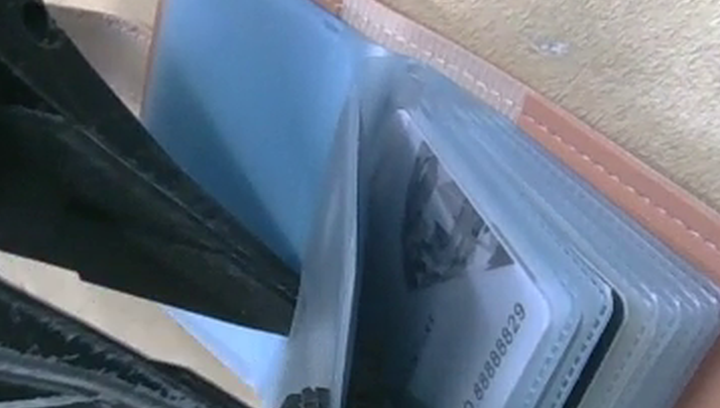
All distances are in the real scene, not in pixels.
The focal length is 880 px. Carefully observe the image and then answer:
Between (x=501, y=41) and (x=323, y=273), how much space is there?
0.168 feet

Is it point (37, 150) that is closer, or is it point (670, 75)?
point (670, 75)

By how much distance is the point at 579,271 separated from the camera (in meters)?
0.117

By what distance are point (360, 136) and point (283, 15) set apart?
3.9 cm

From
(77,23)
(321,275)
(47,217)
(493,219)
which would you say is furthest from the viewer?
(77,23)

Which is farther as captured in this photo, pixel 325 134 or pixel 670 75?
pixel 325 134

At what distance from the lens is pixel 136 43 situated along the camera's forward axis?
0.767ft

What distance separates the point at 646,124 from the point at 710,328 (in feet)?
0.106

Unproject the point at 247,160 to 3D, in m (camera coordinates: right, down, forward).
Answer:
(-0.025, -0.009, 0.190)

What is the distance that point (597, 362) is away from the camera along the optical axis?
117 millimetres

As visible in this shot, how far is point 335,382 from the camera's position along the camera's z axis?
133 millimetres

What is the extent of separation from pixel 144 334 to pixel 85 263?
6.1 centimetres

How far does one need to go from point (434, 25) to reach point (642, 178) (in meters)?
0.049

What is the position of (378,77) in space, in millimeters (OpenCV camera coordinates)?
(3, -23, 159)

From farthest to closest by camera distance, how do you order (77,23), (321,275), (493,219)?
(77,23)
(321,275)
(493,219)

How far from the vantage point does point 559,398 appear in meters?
0.117

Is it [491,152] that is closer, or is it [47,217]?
[491,152]

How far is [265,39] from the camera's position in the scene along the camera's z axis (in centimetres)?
18.1

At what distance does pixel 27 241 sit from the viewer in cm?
19.6

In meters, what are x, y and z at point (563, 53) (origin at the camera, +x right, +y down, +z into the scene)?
(0.033, -0.024, 0.143)

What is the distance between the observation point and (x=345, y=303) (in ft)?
0.456

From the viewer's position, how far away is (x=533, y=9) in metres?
0.146

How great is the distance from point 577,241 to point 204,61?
104 millimetres
